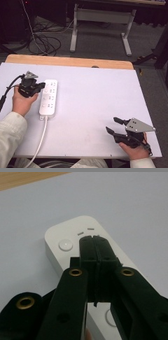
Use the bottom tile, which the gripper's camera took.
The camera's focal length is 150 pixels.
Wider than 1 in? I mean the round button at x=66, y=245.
No
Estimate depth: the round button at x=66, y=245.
About 6.4 in
